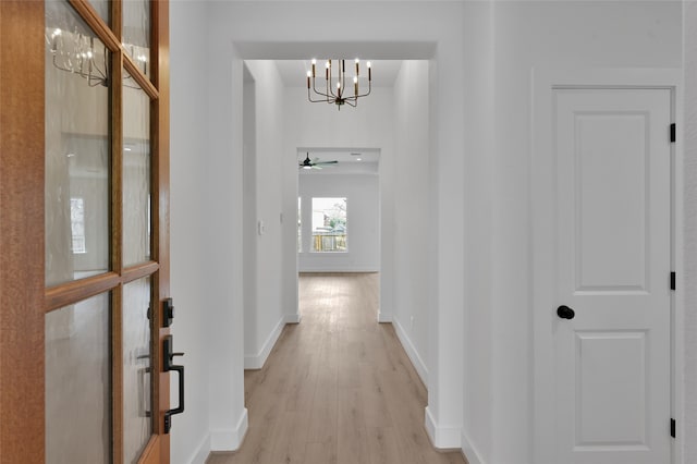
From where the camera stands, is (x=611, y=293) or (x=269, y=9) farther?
(x=269, y=9)

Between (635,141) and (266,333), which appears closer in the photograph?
(635,141)

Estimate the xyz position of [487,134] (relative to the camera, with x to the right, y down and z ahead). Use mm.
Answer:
(684, -480, 2172)

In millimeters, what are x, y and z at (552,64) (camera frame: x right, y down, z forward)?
(975, -798, 2105)

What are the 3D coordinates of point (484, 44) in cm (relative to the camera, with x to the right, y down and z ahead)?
(68, -94, 221)

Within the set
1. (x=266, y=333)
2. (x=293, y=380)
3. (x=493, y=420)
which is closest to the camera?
(x=493, y=420)

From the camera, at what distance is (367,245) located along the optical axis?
12.5 metres

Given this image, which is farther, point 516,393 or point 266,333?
point 266,333

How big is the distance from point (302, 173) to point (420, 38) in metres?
9.69

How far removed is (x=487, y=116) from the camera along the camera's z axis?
217cm

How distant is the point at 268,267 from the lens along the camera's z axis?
15.4ft

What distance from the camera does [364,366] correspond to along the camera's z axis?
4.18 metres

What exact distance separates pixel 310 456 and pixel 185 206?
1.58 metres

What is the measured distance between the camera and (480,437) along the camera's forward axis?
2262 millimetres

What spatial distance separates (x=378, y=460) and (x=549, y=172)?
180 cm

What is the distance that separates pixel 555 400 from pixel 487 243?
840mm

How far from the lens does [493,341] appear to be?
2084 millimetres

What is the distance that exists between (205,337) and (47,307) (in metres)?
1.95

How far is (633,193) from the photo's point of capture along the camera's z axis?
2182mm

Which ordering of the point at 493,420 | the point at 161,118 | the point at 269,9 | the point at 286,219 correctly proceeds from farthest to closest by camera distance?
the point at 286,219 → the point at 269,9 → the point at 493,420 → the point at 161,118

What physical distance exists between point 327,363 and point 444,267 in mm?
2109

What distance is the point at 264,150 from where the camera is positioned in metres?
4.48

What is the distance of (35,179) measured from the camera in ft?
1.98
